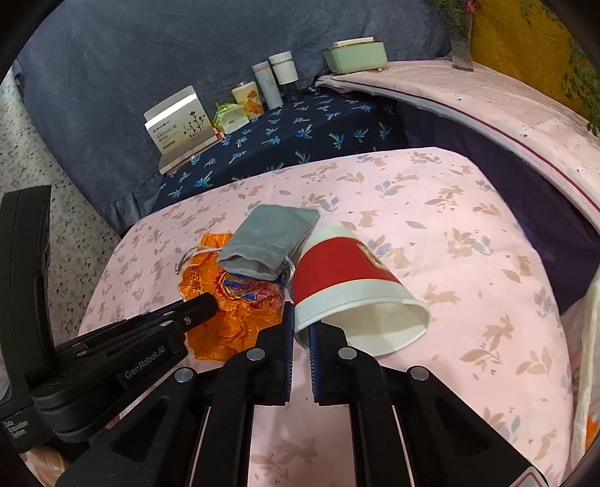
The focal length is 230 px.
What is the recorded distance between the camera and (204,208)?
1.081 feet

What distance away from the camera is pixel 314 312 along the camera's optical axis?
10.7 centimetres

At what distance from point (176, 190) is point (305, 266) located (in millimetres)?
501

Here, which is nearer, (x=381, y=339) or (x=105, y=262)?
(x=381, y=339)

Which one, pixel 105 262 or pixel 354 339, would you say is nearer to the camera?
pixel 354 339

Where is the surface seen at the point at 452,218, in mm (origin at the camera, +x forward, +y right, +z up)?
(188, 145, 32)

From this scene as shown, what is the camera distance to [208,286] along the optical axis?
0.603 feet

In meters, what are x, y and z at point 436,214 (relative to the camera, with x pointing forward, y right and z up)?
(0.198, 0.131, 0.036)

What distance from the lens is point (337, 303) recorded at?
0.104 m

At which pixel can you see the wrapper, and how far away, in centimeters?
(233, 321), 17.0 centimeters

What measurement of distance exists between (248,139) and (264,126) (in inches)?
3.16

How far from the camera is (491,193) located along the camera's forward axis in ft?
0.629

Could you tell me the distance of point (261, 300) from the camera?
0.179m

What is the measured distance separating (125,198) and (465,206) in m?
0.973

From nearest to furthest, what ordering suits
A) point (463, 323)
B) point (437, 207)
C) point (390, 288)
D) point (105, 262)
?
point (390, 288) < point (463, 323) < point (437, 207) < point (105, 262)

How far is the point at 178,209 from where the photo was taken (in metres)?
0.377

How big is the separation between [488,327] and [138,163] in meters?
0.972

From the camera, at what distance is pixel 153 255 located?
0.308 meters
